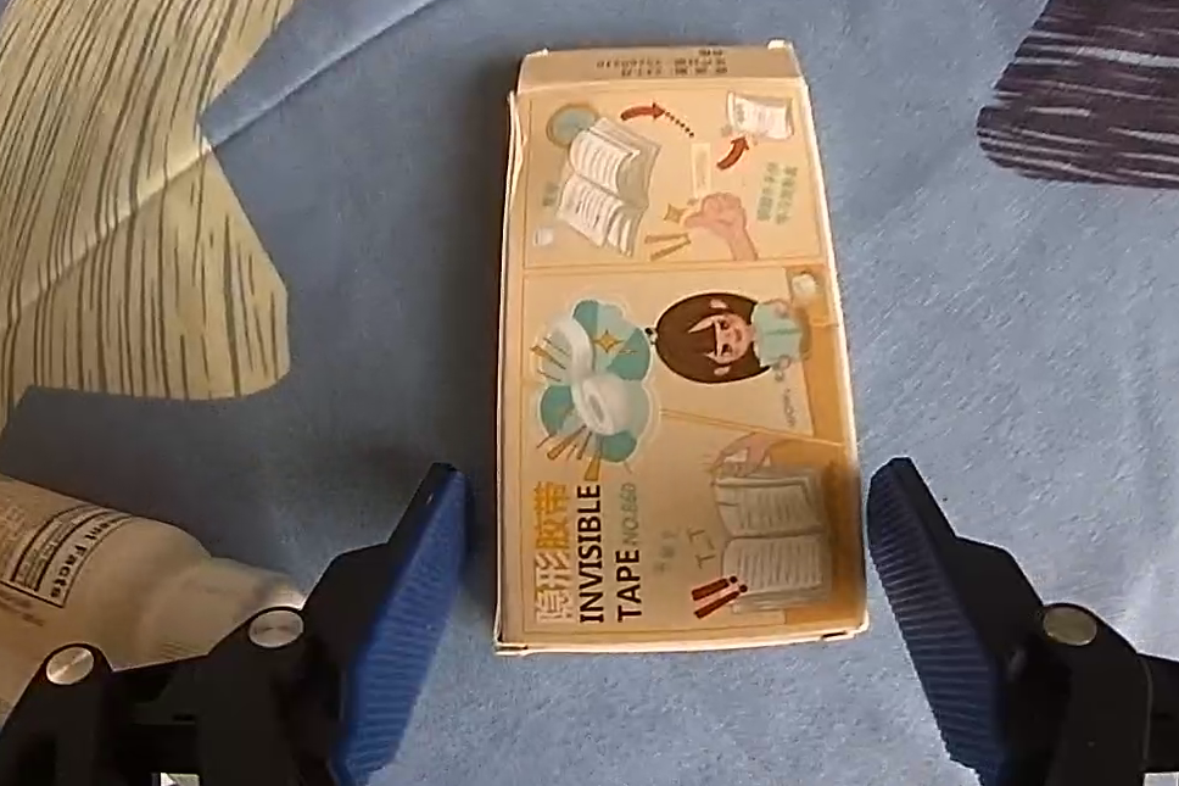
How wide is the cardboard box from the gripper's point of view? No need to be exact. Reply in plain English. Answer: roughly 6 cm
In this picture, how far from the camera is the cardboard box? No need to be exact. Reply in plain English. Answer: Maybe 12 cm.
